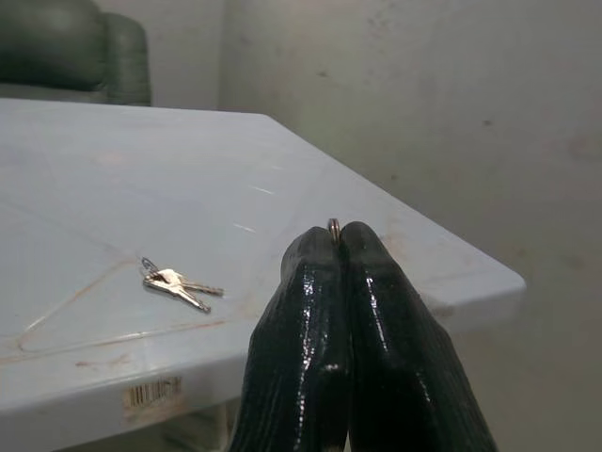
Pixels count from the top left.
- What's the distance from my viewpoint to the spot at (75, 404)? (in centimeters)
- Approx. 20.7 centimeters.
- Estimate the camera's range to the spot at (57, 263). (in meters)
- Approx. 0.305 meters.
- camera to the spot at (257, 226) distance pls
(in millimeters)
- Approx. 408 millimeters.
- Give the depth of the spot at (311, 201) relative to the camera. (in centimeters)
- Approx. 49.4 centimeters.
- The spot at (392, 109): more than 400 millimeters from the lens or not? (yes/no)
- Yes.
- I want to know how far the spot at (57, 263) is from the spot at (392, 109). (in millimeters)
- Approx. 760 millimeters.
